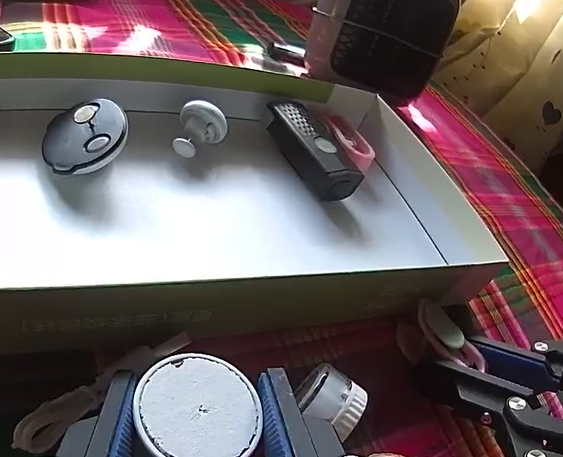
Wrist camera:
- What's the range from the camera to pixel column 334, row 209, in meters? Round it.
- Its depth is about 0.24 meters.
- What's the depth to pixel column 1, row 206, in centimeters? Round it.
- Maybe 15 centimeters.
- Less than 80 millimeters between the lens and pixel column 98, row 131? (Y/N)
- N.
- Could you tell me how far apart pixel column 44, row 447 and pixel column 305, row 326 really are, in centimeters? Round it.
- Around 11 centimeters.
